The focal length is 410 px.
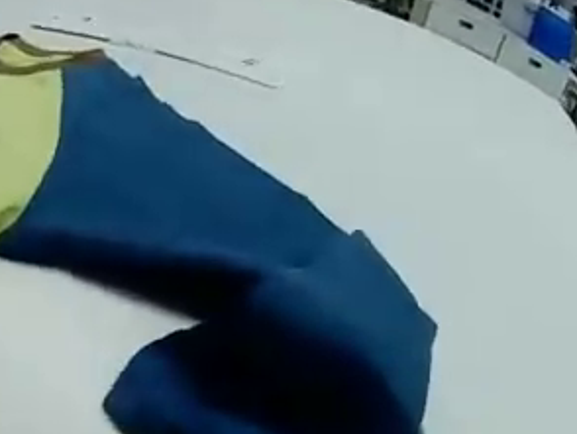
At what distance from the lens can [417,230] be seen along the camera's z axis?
23.8 cm

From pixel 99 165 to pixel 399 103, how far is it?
295 millimetres

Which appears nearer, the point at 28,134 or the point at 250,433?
the point at 250,433

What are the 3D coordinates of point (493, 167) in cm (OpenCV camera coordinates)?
(19.1, -4.8, 34.7)

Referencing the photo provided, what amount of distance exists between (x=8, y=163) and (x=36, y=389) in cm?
12.9

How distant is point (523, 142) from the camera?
440 mm

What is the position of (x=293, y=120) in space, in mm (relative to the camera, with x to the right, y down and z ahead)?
(5, -70, 297)

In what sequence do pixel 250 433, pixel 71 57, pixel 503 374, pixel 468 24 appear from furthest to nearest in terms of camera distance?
pixel 468 24, pixel 71 57, pixel 503 374, pixel 250 433

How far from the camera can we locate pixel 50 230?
0.156 meters

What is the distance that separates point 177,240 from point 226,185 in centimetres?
5.4

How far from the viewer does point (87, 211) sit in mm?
170

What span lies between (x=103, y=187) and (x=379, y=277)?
13.3 cm

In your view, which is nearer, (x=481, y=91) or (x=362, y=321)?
(x=362, y=321)

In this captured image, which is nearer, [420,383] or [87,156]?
[420,383]

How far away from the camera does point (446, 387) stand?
16.1 centimetres

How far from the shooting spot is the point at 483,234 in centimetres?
25.9

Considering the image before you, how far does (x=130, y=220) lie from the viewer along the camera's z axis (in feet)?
0.562

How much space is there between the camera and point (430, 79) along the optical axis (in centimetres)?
49.4

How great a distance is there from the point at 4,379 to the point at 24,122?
6.69 inches

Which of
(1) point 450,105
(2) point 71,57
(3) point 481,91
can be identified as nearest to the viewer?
(2) point 71,57

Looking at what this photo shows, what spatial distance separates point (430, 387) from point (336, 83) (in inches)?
11.70

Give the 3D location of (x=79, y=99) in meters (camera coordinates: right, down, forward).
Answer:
(-0.136, -0.084, 0.246)

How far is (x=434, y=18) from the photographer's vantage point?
5.999 ft
